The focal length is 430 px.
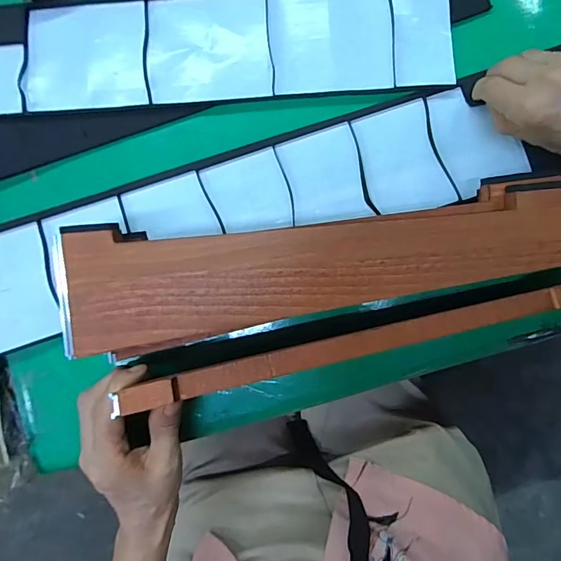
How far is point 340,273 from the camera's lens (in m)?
0.279

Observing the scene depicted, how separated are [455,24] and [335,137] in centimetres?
14.0

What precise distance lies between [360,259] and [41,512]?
115.5cm

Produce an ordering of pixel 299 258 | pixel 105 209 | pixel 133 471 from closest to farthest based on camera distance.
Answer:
1. pixel 299 258
2. pixel 133 471
3. pixel 105 209

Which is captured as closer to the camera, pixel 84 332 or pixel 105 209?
pixel 84 332

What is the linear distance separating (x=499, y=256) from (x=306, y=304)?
13.1 centimetres

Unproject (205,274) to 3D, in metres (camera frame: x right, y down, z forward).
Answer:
(-0.047, -0.006, 0.283)

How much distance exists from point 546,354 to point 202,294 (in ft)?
3.222

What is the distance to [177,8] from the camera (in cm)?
33.8

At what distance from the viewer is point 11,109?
0.345 meters

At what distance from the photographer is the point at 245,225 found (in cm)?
34.2

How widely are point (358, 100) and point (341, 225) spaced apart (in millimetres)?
127

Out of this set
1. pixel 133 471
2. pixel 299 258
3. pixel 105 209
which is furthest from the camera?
pixel 105 209

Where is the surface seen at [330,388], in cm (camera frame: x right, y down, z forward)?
(4.1, 8.2, 34.8)

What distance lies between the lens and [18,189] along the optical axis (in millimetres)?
361

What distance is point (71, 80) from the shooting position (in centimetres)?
34.7

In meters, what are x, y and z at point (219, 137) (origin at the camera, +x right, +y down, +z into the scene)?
(-0.049, -0.119, 0.347)

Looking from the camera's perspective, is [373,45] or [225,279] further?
[373,45]

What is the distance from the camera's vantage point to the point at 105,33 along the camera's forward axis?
1.123 feet

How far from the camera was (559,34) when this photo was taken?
1.041 ft

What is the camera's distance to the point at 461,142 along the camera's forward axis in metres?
0.328

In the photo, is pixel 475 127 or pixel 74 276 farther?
pixel 475 127

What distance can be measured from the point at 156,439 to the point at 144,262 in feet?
0.415
